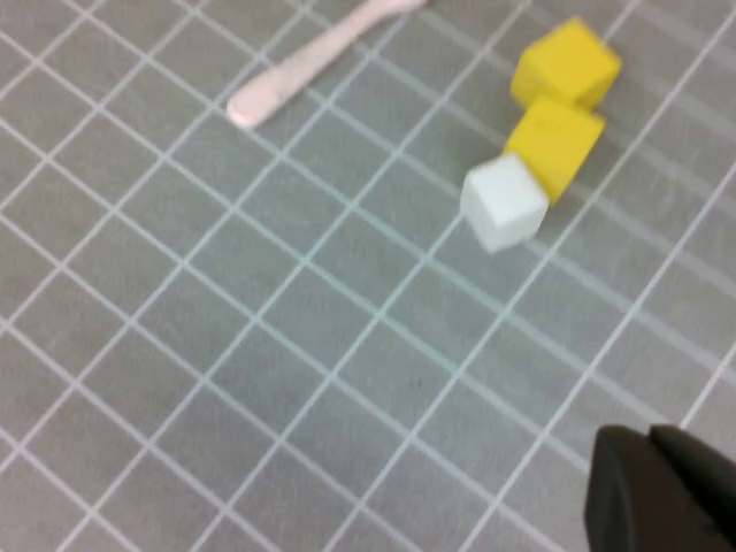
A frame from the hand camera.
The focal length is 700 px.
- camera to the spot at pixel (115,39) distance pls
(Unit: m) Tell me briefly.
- About 0.399 m from the camera.
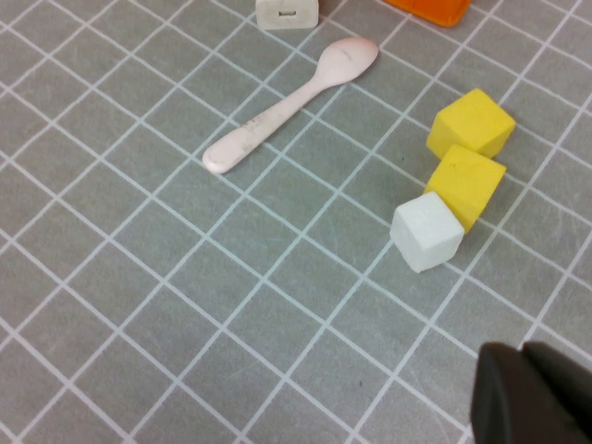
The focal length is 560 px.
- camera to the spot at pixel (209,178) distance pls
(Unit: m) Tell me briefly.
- About 0.384 m from the camera.
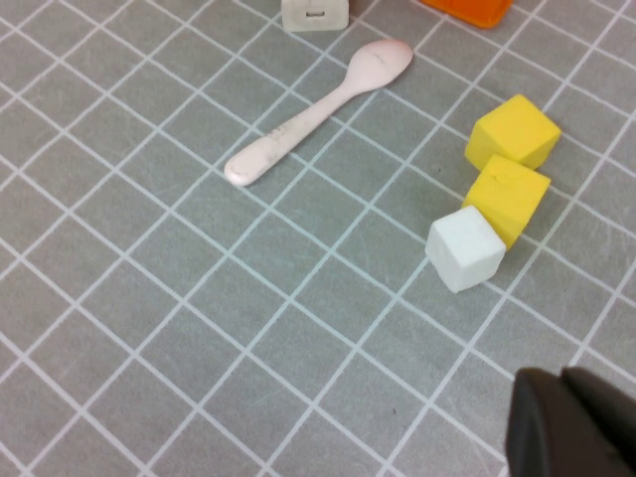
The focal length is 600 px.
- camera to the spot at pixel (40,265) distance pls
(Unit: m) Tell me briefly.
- About 0.368 m from the camera.
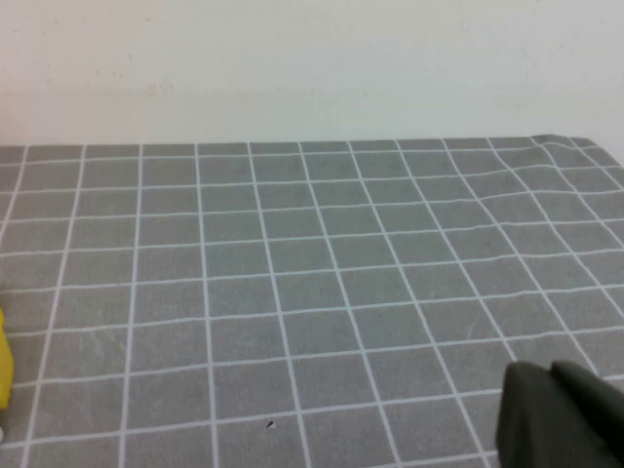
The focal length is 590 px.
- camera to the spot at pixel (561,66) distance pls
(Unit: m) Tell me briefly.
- About 0.657 m from the camera.
